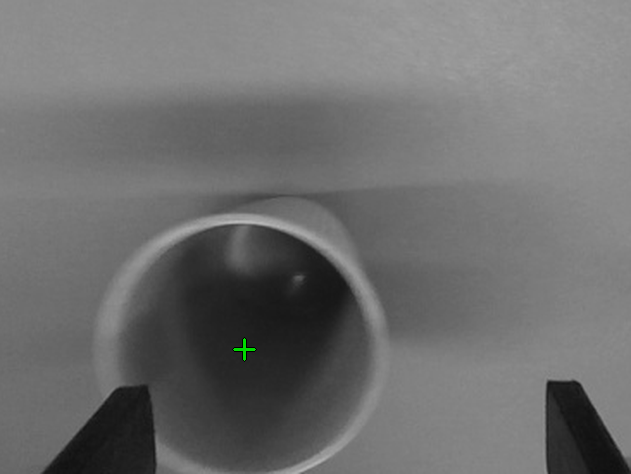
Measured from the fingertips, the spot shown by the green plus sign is twelve centimetres away.
